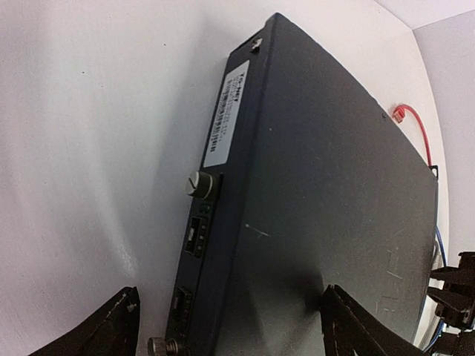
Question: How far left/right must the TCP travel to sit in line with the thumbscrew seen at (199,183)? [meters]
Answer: 0.011 m to the left.

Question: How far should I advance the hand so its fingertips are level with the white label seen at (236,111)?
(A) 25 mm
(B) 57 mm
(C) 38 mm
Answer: C

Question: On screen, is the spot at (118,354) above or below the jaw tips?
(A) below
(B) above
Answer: A

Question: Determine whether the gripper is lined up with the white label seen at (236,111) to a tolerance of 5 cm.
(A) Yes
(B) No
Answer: B

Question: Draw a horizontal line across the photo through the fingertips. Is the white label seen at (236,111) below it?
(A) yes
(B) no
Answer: B

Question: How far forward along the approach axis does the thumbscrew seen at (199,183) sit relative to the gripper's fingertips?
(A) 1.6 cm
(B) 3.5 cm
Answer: A

